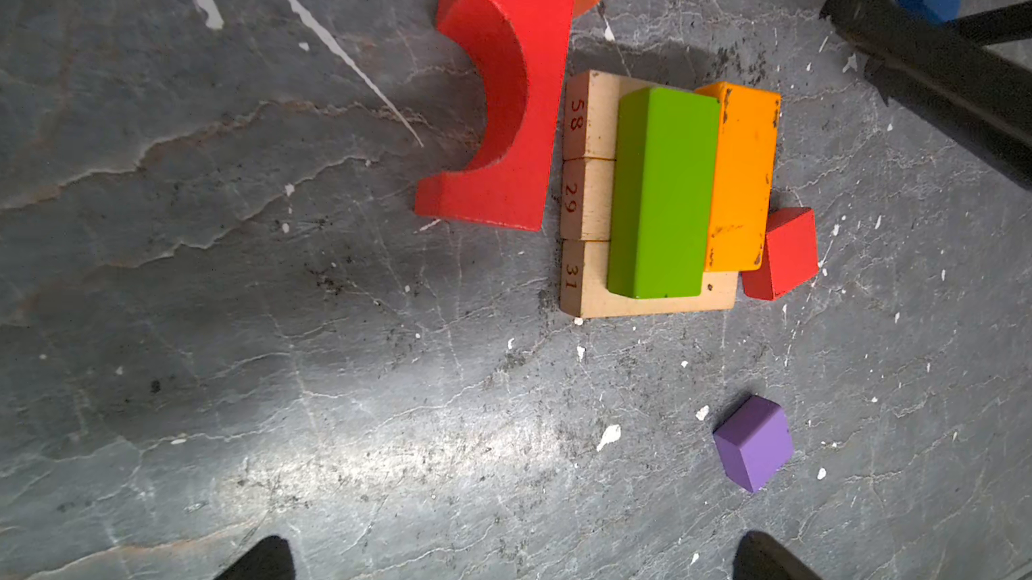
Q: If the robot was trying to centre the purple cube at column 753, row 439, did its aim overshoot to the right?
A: no
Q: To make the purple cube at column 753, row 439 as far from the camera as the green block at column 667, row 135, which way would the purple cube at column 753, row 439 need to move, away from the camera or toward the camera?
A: toward the camera
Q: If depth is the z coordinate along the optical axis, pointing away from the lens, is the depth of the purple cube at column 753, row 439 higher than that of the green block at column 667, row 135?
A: yes
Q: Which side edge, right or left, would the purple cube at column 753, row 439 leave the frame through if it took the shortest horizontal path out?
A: right
